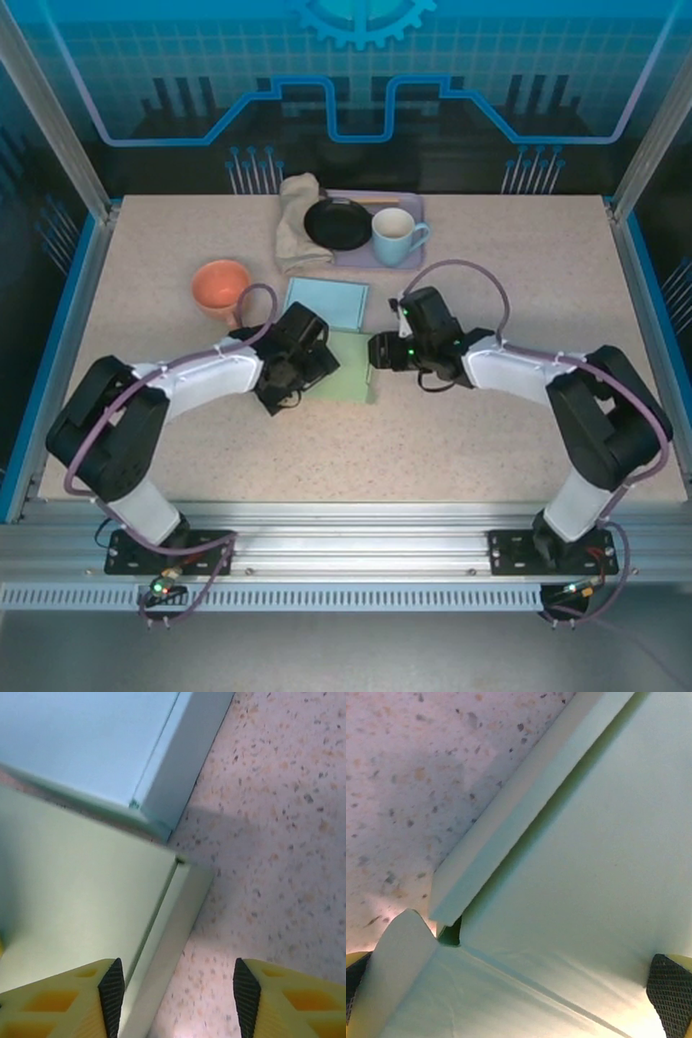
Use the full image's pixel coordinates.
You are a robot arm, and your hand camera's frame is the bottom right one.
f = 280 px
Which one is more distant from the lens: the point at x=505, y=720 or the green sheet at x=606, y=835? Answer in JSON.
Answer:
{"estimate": "point at x=505, y=720"}
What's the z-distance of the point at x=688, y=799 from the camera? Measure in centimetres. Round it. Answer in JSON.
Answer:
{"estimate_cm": 8}
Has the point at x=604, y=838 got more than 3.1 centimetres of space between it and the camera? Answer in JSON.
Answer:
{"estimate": true}
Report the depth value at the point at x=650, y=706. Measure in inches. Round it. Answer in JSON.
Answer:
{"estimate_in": 3}
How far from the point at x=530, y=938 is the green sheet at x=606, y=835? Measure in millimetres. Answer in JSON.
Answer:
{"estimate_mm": 34}
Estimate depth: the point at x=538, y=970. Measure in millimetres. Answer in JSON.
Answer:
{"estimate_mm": 78}
